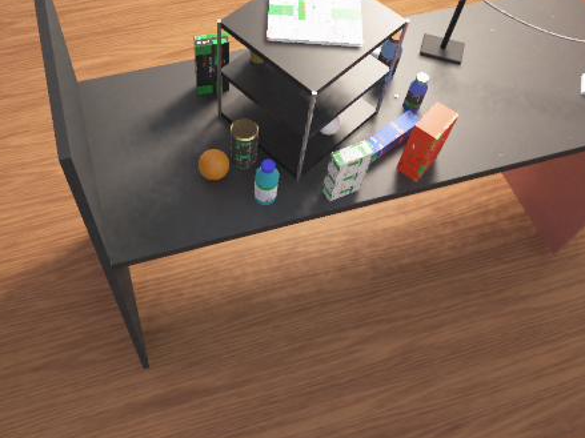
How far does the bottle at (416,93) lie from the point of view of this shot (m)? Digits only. 1.54
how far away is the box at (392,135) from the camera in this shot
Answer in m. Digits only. 1.52
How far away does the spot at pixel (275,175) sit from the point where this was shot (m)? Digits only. 1.35
